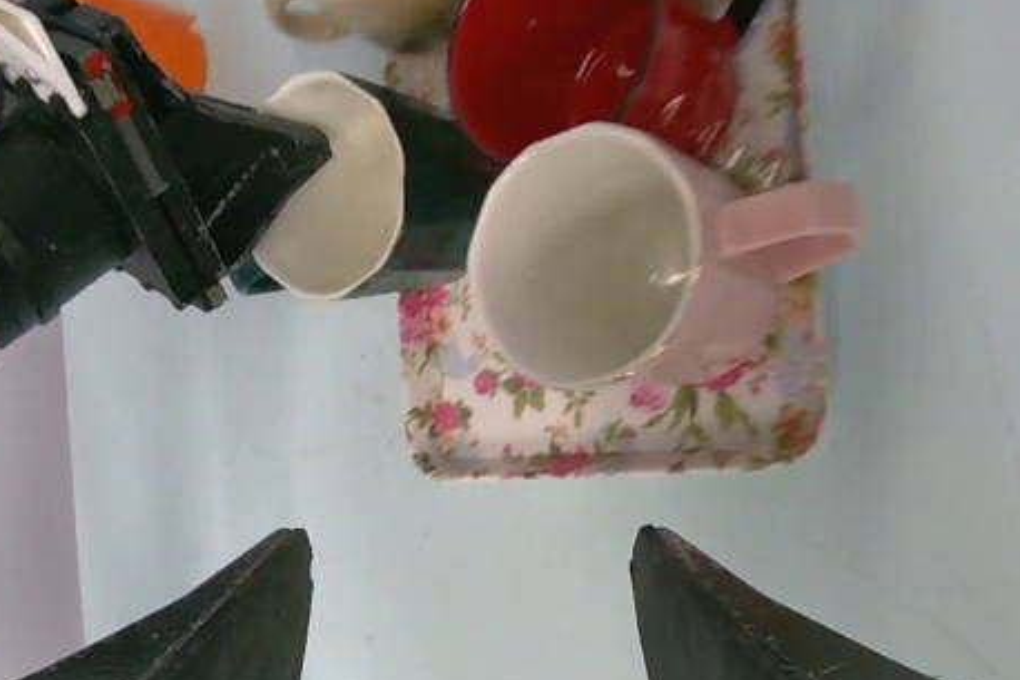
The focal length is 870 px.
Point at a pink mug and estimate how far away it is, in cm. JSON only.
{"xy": [624, 259], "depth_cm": 34.4}
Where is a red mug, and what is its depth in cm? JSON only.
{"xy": [580, 30], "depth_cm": 35.9}
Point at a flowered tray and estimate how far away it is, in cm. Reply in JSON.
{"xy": [479, 420], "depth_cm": 44.2}
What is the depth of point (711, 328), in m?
0.275
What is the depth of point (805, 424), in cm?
34.2
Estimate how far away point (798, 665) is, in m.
0.087
